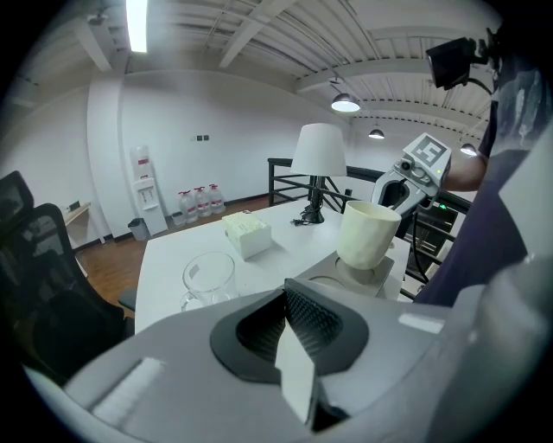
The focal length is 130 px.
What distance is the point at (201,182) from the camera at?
Around 2153mm.

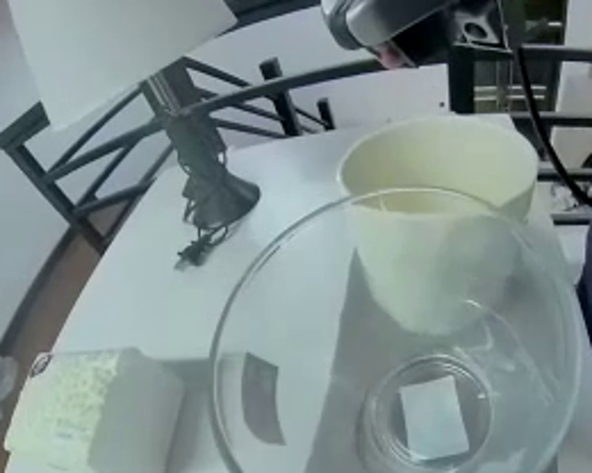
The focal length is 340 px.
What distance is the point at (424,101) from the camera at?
Around 3538mm.

